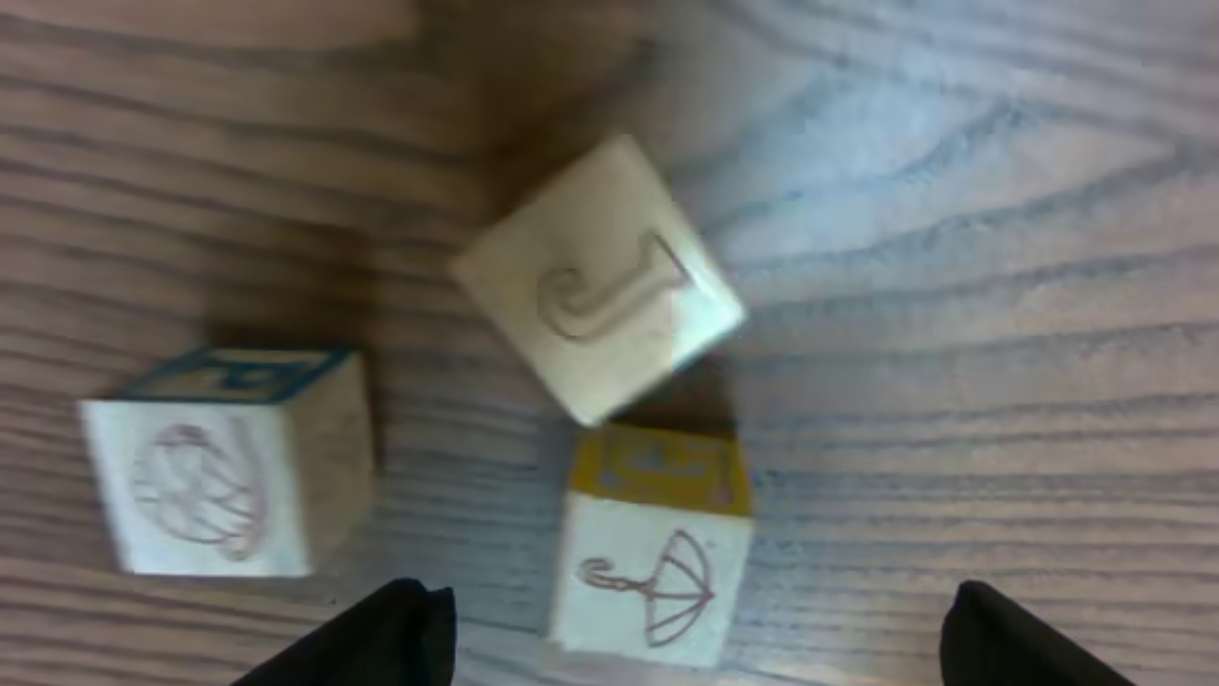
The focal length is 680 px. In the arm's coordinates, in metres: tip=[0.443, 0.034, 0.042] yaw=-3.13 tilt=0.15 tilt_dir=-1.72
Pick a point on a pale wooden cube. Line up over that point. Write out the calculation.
Pale wooden cube: at (231, 439)
Spot straight below the gripper: (666, 566)
Offset right in the image ~ -0.065 m
Offset up in the image ~ 0.022 m
Image right, in the arm's axes = (cos(yaw), sin(yaw)) = (cos(-3.13), sin(-3.13)) = (-1.000, -0.012)
Image up, in the arm's axes = (-sin(yaw), cos(yaw)) = (0.012, -1.000)
Move = offset right * image right + offset up * image up = -0.065 * (-1.000, -0.012) + 0.022 * (0.012, -1.000) = (0.065, -0.021) m
Target = tip + move = (0.443, 0.034) + (0.065, -0.021) = (0.508, 0.013) m
Length of the move = sqrt(0.065**2 + (-0.021)**2) = 0.068 m
Lined up already (within 0.02 m)? 0.068 >= 0.02, so no
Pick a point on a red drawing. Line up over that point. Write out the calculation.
Red drawing: at (198, 481)
Spot straight below the gripper: (666, 566)
Offset right in the image ~ -0.071 m
Offset up in the image ~ 0.015 m
Image right, in the arm's axes = (cos(yaw), sin(yaw)) = (cos(-3.13), sin(-3.13)) = (-1.000, -0.012)
Image up, in the arm's axes = (-sin(yaw), cos(yaw)) = (0.012, -1.000)
Move = offset right * image right + offset up * image up = -0.071 * (-1.000, -0.012) + 0.015 * (0.012, -1.000) = (0.071, -0.014) m
Target = tip + move = (0.443, 0.034) + (0.071, -0.014) = (0.514, 0.020) m
Length of the move = sqrt(0.071**2 + (-0.014)**2) = 0.072 m
Lined up already (within 0.02 m)? 0.072 >= 0.02, so no
